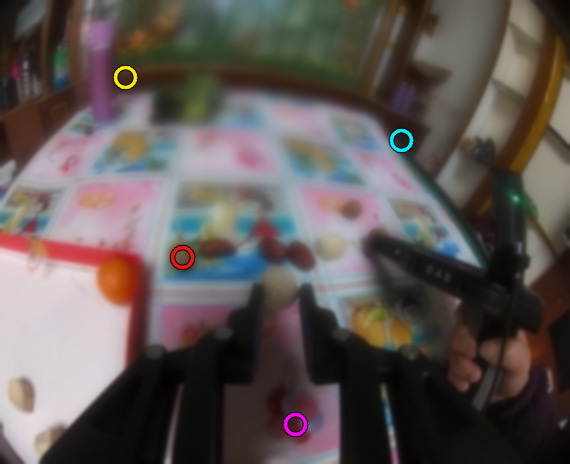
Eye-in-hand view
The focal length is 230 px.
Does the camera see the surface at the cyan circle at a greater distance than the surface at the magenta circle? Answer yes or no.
Yes
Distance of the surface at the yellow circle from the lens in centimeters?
75.4
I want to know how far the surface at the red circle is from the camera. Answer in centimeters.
16.1
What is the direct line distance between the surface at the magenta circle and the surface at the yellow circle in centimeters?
140.7
